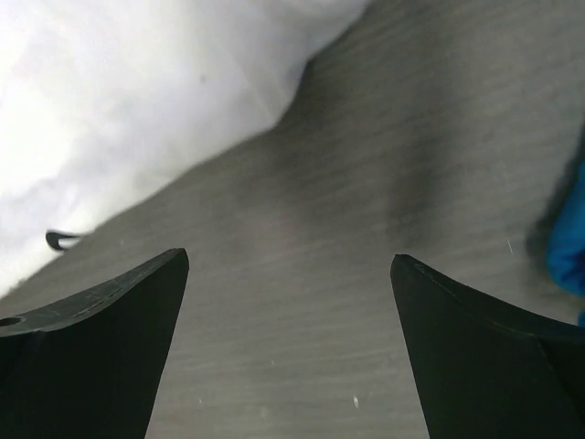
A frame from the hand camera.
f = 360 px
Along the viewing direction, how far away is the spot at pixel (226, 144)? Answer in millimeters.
Somewhere near 162 mm.
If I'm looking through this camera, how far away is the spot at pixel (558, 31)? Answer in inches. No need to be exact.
5 in from the camera.
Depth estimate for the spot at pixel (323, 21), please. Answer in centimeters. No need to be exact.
It's roughly 13 cm from the lens.
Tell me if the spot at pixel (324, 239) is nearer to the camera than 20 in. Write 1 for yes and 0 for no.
1
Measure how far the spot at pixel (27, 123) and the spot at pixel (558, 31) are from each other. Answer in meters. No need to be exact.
approx 0.23 m
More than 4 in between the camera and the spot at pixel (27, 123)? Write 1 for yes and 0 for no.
1
